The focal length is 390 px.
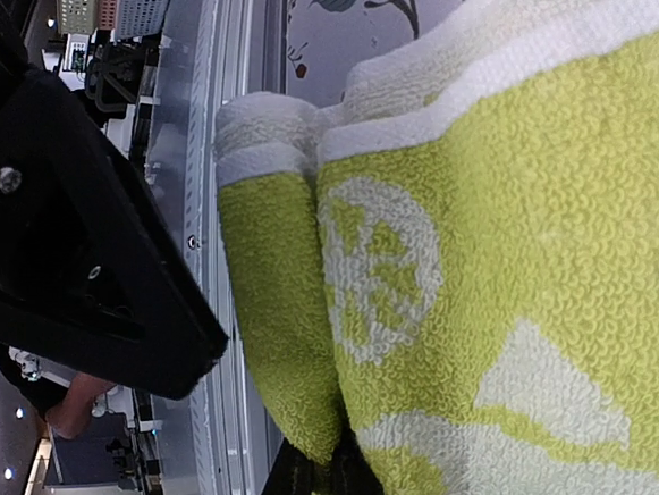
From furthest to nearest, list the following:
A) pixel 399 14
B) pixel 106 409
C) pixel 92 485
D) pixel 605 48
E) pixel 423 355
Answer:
pixel 92 485
pixel 106 409
pixel 399 14
pixel 423 355
pixel 605 48

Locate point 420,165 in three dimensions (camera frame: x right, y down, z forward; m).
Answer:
(0.016, -0.015, 0.066)

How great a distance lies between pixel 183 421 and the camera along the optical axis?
316 mm

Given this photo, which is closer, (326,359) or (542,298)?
(542,298)

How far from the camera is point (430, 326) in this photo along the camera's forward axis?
63 mm

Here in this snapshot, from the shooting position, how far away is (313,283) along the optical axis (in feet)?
0.259

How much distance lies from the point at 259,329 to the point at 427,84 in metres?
0.059

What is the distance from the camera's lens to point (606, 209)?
3.9 cm

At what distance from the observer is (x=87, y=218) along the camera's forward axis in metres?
0.070

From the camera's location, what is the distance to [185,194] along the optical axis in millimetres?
286

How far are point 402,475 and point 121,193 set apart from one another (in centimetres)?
8.0

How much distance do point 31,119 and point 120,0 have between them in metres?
0.742

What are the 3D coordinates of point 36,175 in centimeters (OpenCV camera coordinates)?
(-6.6, -1.6, 6.8)

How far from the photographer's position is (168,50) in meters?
0.485

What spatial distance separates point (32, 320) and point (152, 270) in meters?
0.031

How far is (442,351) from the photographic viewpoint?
6.1cm

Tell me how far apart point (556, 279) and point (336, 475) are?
5.8 centimetres

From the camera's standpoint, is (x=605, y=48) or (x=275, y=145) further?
(x=275, y=145)

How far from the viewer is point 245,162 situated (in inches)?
3.18

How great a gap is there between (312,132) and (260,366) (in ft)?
0.177

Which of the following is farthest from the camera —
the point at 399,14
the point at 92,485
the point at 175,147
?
the point at 92,485

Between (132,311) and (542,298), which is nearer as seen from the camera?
(542,298)

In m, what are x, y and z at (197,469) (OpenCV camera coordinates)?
(-0.108, 0.185, 0.273)
